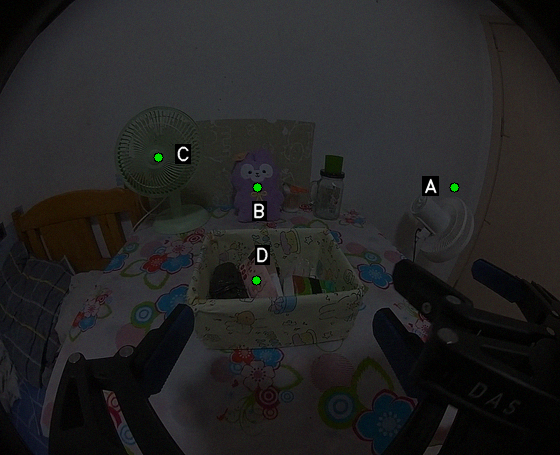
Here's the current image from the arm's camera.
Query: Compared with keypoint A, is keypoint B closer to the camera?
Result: yes
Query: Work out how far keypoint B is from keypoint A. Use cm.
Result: approximately 100.1 centimeters
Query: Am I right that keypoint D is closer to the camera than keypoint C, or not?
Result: yes
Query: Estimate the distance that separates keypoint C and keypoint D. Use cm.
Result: approximately 33.8 centimeters
